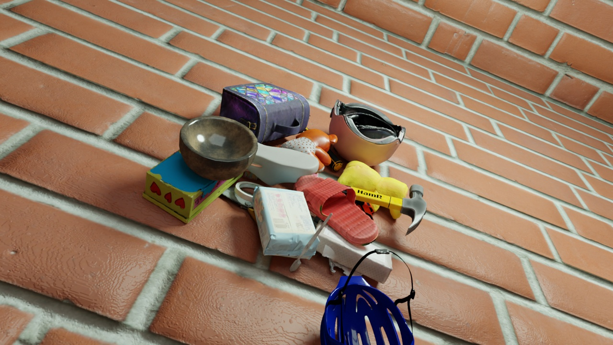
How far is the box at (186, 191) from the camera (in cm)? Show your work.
Edges: (143, 195), (241, 175)
True size parallel to the image plane: about 22.2 cm
Size in pixels = sqrt((241 - 143)^2 + (195 - 175)^2) = 100 px
Focal length: about 440 px
Distance from the camera = focal length * true size / size in pixels = 440 * 22.2 / 100 = 97.7 cm
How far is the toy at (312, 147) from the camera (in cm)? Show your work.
Edges: (296, 135), (332, 161)
True size parallel to the image plane: about 12.0 cm
Size in pixels = sqrt((332 - 296)^2 + (161 - 135)^2) = 44 px
Distance from the camera = focal length * true size / size in pixels = 440 * 12.0 / 44 = 120.0 cm
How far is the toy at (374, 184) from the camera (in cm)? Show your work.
Edges: (341, 174), (400, 214)
True size parallel to the image plane: about 19.5 cm
Size in pixels = sqrt((400 - 341)^2 + (214 - 174)^2) = 71 px
Distance from the camera = focal length * true size / size in pixels = 440 * 19.5 / 71 = 120.8 cm
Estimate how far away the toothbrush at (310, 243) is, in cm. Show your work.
Edges: (330, 213), (291, 271)
True size parallel to the image plane: about 13.5 cm
Size in pixels = sqrt((330 - 291)^2 + (271 - 213)^2) = 70 px
Distance from the camera = focal length * true size / size in pixels = 440 * 13.5 / 70 = 84.9 cm
